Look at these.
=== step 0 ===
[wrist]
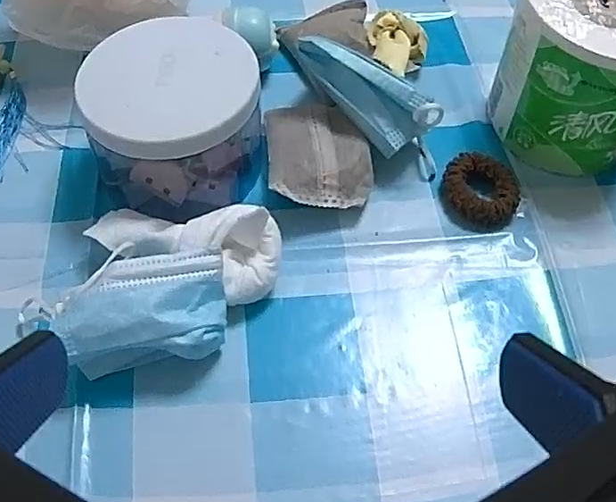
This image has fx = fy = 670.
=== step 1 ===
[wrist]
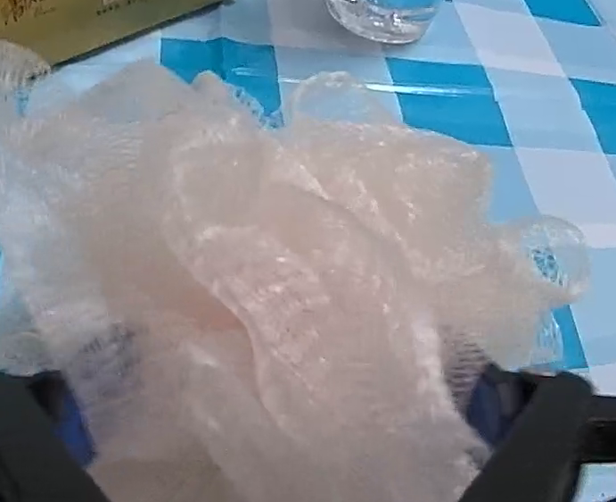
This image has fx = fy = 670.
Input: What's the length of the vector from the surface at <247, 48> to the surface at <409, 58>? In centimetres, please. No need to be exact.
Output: Straight-line distance, the surface at <247, 48> to the surface at <409, 58>: 8 cm.
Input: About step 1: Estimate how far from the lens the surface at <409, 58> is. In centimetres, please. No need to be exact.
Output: The camera is separated from the surface at <409, 58> by 33 cm.
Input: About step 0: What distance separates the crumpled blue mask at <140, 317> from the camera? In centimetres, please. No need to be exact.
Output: The crumpled blue mask at <140, 317> lies at roughly 29 cm from the camera.
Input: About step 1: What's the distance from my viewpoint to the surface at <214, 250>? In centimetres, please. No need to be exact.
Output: From where the picture was taken, the surface at <214, 250> is about 13 cm away.
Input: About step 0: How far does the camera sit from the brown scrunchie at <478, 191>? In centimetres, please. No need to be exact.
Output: The brown scrunchie at <478, 191> lies at roughly 39 cm from the camera.
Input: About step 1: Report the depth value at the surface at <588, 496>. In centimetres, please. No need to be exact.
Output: The range from the camera to the surface at <588, 496> is 21 cm.
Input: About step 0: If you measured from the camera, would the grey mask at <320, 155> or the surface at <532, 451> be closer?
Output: Looking at the grey mask at <320, 155> and the surface at <532, 451>, what sits nearer the lens is the surface at <532, 451>.
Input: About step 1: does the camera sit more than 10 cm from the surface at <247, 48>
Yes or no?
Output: yes
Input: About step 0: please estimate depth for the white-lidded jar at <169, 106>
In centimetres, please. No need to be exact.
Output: The distance between the lens and the white-lidded jar at <169, 106> is 32 cm.
